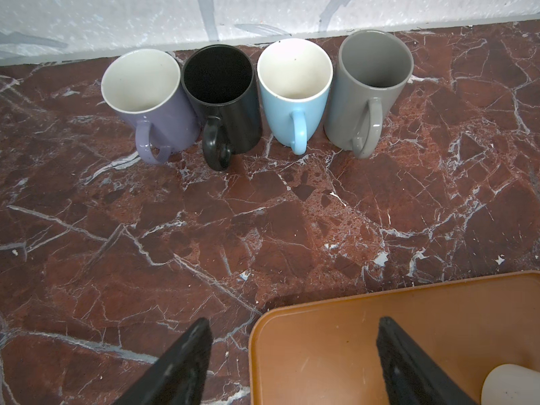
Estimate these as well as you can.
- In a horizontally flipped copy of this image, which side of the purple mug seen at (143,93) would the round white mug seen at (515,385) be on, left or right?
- left
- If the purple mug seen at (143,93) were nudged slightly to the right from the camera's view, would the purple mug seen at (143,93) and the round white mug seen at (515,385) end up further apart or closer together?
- closer together
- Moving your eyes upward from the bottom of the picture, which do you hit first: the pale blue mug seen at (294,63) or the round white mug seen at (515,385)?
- the round white mug
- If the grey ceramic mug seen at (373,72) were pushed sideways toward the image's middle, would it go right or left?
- left
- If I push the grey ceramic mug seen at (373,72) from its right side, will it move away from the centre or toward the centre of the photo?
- toward the centre
